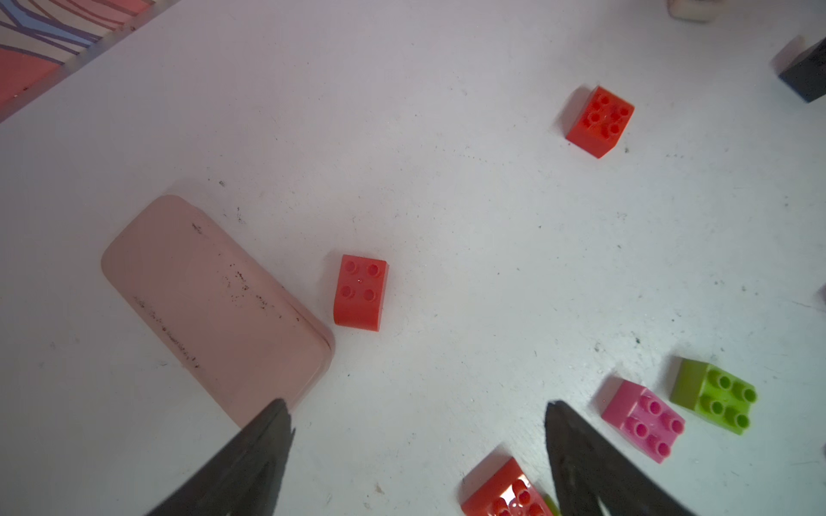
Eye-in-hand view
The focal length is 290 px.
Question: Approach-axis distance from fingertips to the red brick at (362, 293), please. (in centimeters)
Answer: 10.4 cm

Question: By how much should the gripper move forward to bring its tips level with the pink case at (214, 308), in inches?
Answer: 3.5 in

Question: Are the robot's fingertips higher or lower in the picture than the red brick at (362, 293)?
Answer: lower

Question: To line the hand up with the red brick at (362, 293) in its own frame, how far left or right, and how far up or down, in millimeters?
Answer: left: 35 mm, down: 24 mm

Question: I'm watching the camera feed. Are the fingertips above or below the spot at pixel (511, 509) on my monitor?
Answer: above

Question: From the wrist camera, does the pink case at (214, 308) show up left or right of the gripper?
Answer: left

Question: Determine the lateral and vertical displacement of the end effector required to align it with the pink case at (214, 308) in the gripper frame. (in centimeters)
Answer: left: 12.7 cm, down: 2.4 cm

